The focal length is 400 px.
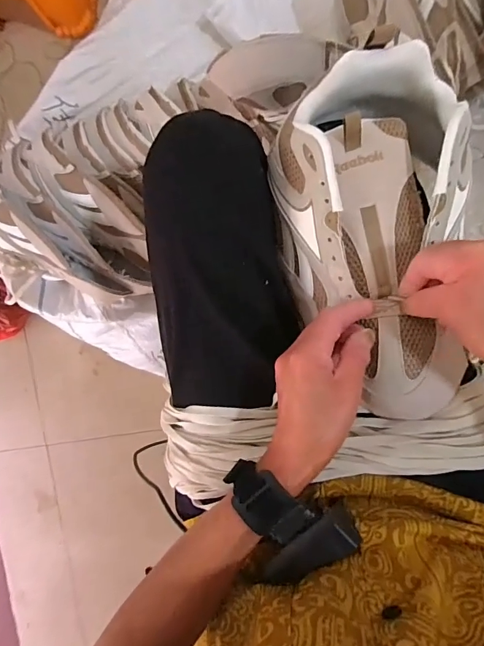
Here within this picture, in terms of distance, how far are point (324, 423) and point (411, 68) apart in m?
0.26

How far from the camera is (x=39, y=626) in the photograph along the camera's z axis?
68.7cm

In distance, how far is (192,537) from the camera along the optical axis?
0.27m

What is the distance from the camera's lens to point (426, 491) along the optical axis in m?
0.30

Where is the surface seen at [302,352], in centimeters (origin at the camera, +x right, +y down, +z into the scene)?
(4.0, 2.1, 27.1)

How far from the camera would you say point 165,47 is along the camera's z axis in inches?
25.26

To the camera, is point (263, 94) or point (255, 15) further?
point (255, 15)

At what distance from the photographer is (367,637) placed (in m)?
0.23

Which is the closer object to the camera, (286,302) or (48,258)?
(286,302)

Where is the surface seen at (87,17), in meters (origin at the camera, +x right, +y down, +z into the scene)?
(-0.280, -0.547, 0.748)

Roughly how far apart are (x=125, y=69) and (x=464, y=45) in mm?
468

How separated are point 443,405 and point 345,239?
14.8cm

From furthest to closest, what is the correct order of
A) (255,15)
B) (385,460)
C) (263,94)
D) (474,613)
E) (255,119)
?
(255,15), (255,119), (263,94), (385,460), (474,613)

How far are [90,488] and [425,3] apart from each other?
88.6 cm

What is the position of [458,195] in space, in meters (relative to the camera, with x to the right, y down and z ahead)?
(0.153, -0.090, 0.294)

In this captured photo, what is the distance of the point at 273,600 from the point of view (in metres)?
0.25

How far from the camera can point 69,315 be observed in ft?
1.96

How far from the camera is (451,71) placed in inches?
20.27

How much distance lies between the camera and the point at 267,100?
0.41m

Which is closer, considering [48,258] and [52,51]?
[48,258]

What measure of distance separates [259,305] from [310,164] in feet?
0.35

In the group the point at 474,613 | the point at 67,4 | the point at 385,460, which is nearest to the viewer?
the point at 474,613

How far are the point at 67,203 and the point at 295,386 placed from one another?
39.8cm
